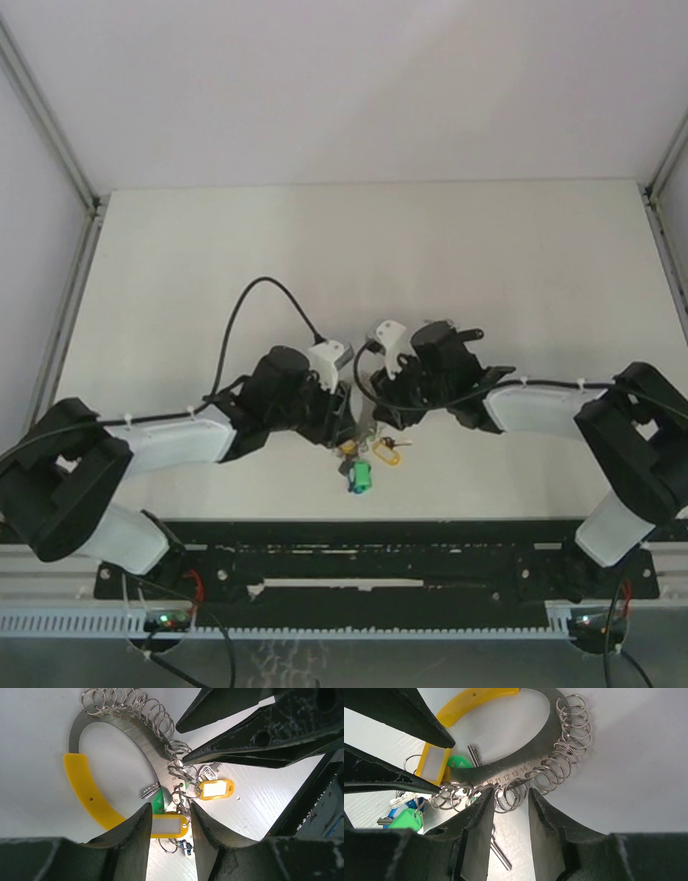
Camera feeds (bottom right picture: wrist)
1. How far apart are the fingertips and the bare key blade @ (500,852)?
The gap is 0.061 m.
